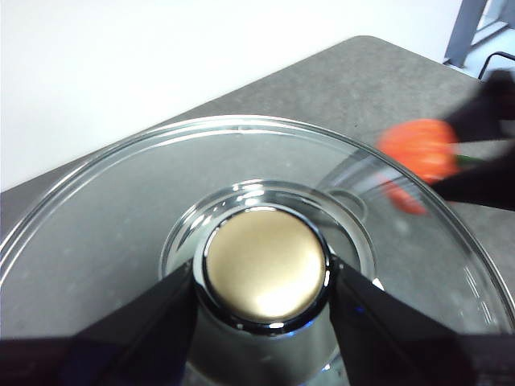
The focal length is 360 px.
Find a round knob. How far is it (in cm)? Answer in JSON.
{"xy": [265, 259], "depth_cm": 10.7}
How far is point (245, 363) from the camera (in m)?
0.114
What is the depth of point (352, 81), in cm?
92.4
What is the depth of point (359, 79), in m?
0.929
